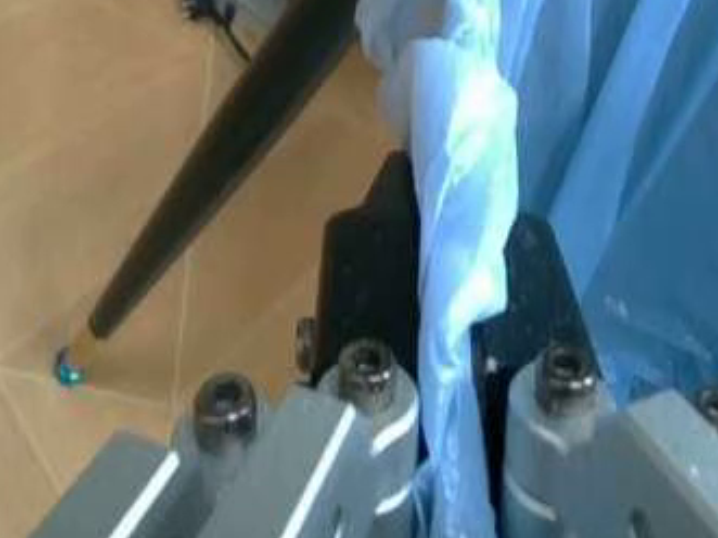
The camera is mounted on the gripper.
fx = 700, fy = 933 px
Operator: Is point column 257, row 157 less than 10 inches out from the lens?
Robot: No
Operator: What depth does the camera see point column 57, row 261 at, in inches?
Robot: 32.3 inches
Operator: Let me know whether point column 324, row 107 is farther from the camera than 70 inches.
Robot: No
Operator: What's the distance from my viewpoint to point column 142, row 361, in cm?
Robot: 84.4 centimetres
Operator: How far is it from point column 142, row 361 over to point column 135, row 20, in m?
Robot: 0.360 metres
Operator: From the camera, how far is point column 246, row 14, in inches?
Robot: 40.4 inches
